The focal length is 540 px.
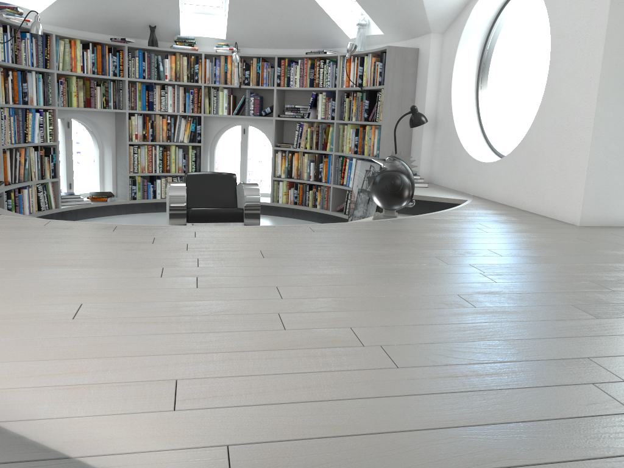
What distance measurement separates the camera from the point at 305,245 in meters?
2.53

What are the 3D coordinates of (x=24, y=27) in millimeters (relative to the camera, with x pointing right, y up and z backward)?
(-2800, 1858, -5265)

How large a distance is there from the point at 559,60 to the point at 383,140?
226 cm

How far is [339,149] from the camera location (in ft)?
21.4

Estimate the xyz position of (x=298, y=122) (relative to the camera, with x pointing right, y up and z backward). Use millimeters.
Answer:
(-167, 1211, -6884)

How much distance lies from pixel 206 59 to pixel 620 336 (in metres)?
6.18

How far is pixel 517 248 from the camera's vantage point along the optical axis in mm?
2687

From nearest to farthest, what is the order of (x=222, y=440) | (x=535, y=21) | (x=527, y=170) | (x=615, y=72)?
(x=222, y=440) → (x=615, y=72) → (x=527, y=170) → (x=535, y=21)

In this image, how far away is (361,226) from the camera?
3.05 m

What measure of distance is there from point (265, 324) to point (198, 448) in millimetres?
599

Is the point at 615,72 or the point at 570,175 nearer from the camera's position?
the point at 615,72

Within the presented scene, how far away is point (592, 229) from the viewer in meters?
3.33

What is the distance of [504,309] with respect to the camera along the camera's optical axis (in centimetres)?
177

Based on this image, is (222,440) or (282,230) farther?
(282,230)

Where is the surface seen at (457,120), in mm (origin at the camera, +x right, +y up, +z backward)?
(1373, 915, -5103)

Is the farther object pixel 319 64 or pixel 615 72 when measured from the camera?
pixel 319 64

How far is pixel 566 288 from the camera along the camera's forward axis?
2049 millimetres

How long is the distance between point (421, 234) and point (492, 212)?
1109 millimetres

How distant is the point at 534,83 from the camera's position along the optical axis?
2883 centimetres

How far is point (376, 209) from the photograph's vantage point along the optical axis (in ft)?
18.3

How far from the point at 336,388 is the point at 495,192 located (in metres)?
3.54

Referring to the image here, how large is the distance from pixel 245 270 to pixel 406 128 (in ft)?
13.2

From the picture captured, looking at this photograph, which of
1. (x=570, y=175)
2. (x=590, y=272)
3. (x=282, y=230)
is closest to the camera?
(x=590, y=272)
